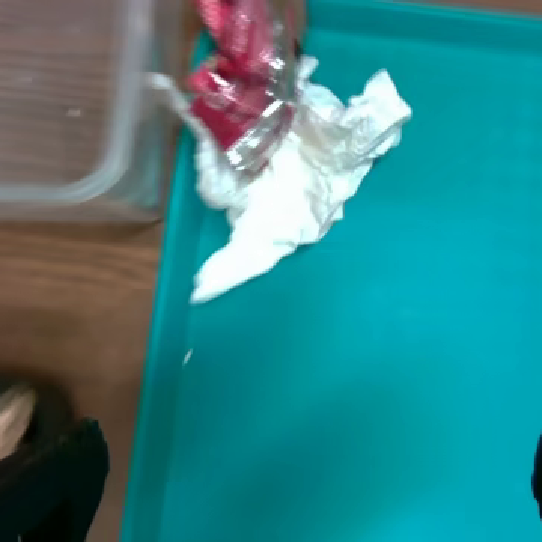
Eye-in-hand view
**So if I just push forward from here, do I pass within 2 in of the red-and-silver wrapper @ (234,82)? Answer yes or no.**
No.

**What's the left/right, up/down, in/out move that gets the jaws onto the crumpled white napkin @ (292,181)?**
0.6 in left, 0.2 in up and 6.5 in forward.

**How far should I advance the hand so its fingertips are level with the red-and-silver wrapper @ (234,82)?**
6.8 in.

